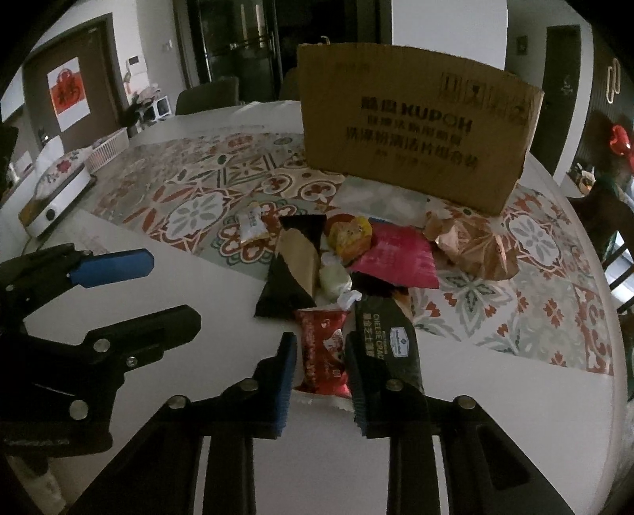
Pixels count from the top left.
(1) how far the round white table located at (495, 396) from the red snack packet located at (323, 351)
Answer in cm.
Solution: 11.3 centimetres
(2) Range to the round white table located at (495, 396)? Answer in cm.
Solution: 10.7 centimetres
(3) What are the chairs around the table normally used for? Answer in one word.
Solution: Sitting
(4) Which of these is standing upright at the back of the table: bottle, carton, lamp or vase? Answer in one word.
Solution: Carton
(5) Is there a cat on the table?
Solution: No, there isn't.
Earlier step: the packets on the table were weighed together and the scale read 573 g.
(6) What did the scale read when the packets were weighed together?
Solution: The scale read 573 g.
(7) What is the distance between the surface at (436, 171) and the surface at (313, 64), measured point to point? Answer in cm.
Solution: 16.0 centimetres
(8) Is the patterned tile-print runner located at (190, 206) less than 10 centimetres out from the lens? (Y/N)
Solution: N
